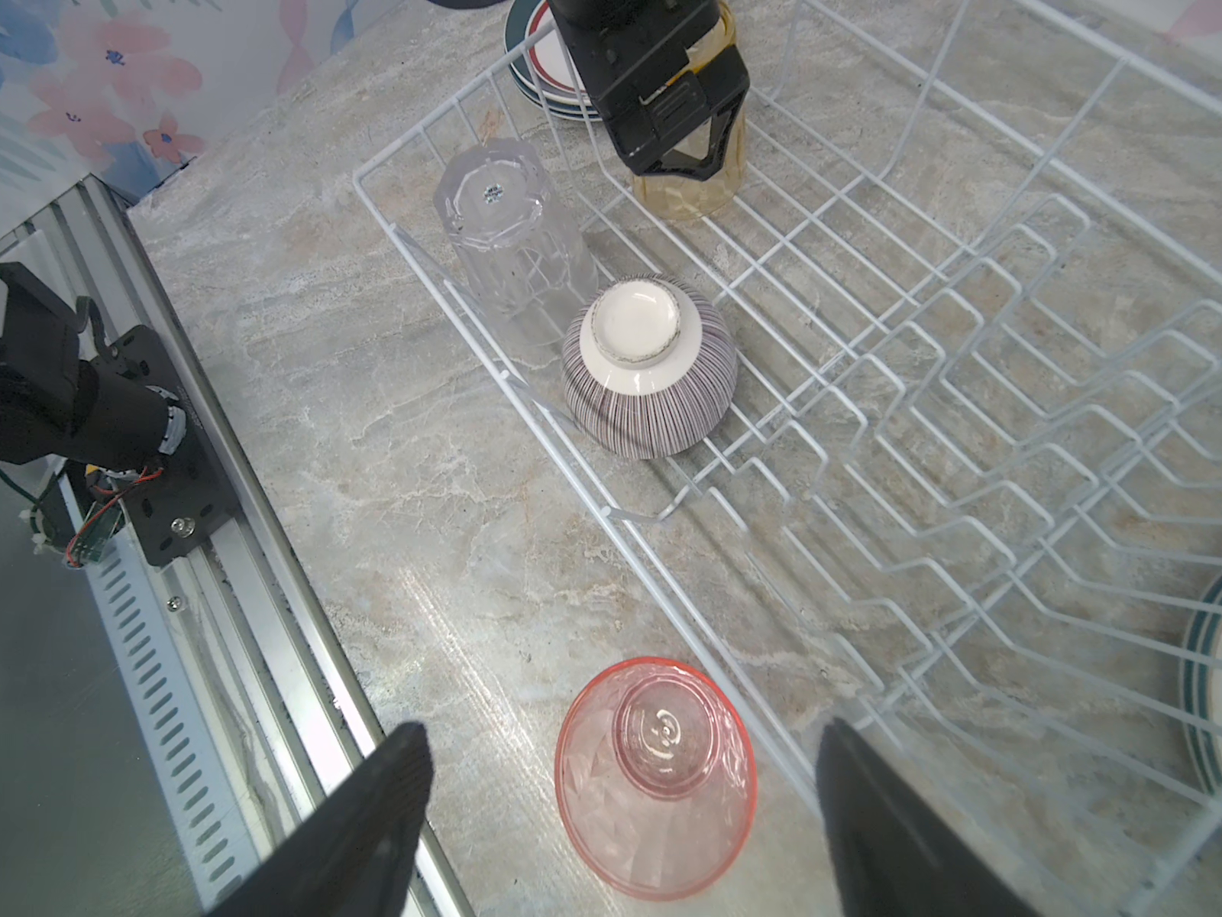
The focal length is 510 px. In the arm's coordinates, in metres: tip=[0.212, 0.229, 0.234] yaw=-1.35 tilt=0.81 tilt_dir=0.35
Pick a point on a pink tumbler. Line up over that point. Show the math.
Pink tumbler: at (656, 794)
Going straight down, the gripper lands at: (668, 681)
Error right in the picture ≈ -0.009 m
Error up in the picture ≈ -0.054 m
Picture right, in the arm's axes = (cos(yaw), sin(yaw)) = (cos(-1.35), sin(-1.35)) = (0.219, -0.976)
Picture up, in the arm's axes = (-sin(yaw), cos(yaw)) = (0.976, 0.219)
Move = error right * picture right + error up * picture up = -0.009 * (0.219, -0.976) + (-0.054) * (0.976, 0.219) = (-0.055, -0.003) m
New position = tip + move = (0.212, 0.229) + (-0.055, -0.003) = (0.157, 0.226) m
Length of the move = sqrt((-0.055)^2 + (-0.003)^2) = 0.055 m
Lined up already (within 0.02 m)? 0.055 >= 0.02, so no
